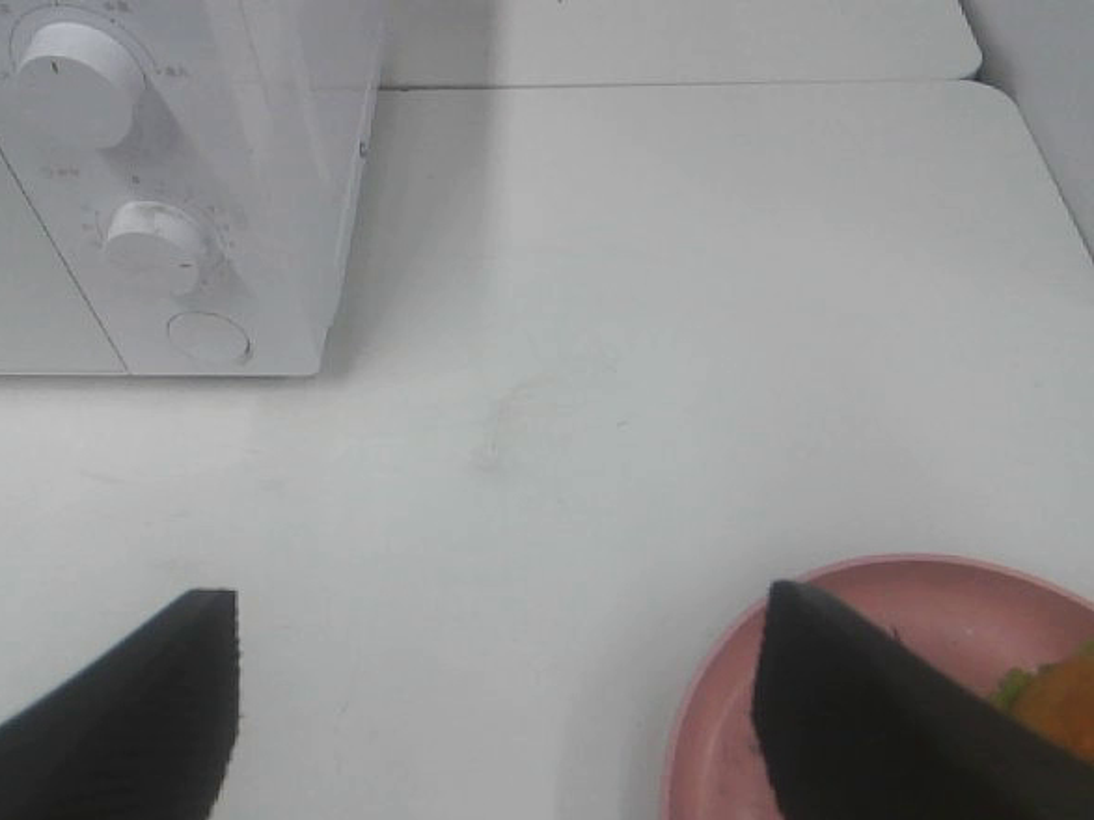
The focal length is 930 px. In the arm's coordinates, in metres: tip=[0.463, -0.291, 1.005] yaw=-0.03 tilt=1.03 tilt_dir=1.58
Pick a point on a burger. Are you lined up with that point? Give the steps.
Burger: pixel (1066, 701)
Where the gripper would land if lowered vertically: below the picture
Offset right in the picture ≈ 0.162 m
Offset up in the picture ≈ 0.052 m
Picture right, in the arm's axes = (cos(yaw), sin(yaw)) = (cos(-0.03), sin(-0.03)) = (1.000, -0.030)
Picture up, in the arm's axes = (-sin(yaw), cos(yaw)) = (0.030, 1.000)
Move = offset right × picture right + offset up × picture up = 0.162 × (1.000, -0.030) + 0.052 × (0.030, 1.000) = (0.164, 0.047) m
Goal = tip + move = (0.463, -0.291) + (0.164, 0.047) = (0.627, -0.244) m
Length of the move = √(0.164² + 0.047²) = 0.171 m
Lined up (within 0.02 m)? 0.171 ≥ 0.02, so no
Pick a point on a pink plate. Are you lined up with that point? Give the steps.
Pink plate: pixel (712, 765)
Where the gripper would land if lowered vertically: below the picture
Offset right in the picture ≈ 0.071 m
Offset up in the picture ≈ 0.059 m
Picture right, in the arm's axes = (cos(yaw), sin(yaw)) = (cos(-0.03), sin(-0.03)) = (1.000, -0.030)
Picture up, in the arm's axes = (-sin(yaw), cos(yaw)) = (0.030, 1.000)
Move = offset right × picture right + offset up × picture up = 0.071 × (1.000, -0.030) + 0.059 × (0.030, 1.000) = (0.073, 0.057) m
Goal = tip + move = (0.463, -0.291) + (0.073, 0.057) = (0.536, -0.234) m
Length of the move = √(0.073² + 0.057²) = 0.093 m
Lined up (within 0.02 m)? 0.093 ≥ 0.02, so no
